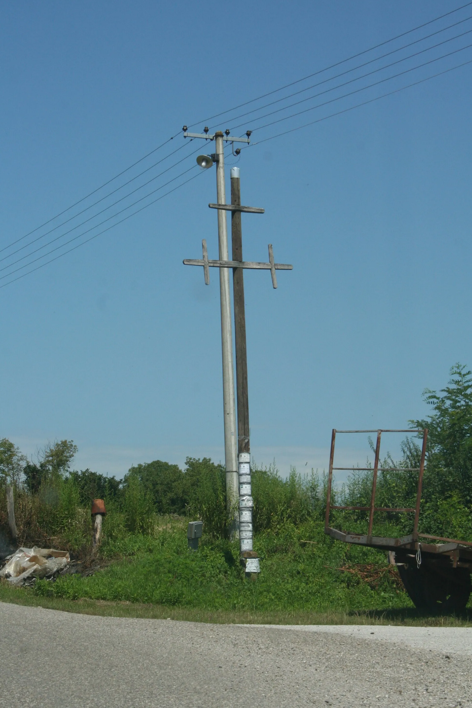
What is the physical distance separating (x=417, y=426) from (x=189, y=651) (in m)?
17.1

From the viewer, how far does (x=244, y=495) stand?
15571 millimetres

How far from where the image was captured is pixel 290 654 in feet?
25.1

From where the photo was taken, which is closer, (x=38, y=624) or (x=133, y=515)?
(x=38, y=624)

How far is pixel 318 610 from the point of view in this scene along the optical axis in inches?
493

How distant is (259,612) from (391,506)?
7825mm

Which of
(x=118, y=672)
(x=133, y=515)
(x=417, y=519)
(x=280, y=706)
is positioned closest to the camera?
(x=280, y=706)

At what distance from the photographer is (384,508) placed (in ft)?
31.9

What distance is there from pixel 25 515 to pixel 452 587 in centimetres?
1363

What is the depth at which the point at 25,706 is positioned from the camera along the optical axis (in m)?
5.80

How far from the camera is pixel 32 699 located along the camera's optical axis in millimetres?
5967

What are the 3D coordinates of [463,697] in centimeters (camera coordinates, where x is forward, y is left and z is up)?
(585, -179, -270)

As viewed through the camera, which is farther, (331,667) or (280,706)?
(331,667)

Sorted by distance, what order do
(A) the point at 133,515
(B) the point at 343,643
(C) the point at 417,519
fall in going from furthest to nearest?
(A) the point at 133,515 → (C) the point at 417,519 → (B) the point at 343,643

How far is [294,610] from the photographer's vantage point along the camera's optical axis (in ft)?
41.1

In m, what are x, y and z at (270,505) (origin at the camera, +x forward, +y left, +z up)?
(19.52, -0.90, -3.98)

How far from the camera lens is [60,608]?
12770 mm

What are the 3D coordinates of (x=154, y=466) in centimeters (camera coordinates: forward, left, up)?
(6284, 688, -951)

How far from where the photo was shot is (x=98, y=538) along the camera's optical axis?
19.2m

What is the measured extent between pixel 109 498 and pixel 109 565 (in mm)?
5446

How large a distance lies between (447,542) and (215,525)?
7.81 m

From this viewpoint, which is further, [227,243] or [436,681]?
[227,243]

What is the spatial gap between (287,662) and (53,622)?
14.0 ft
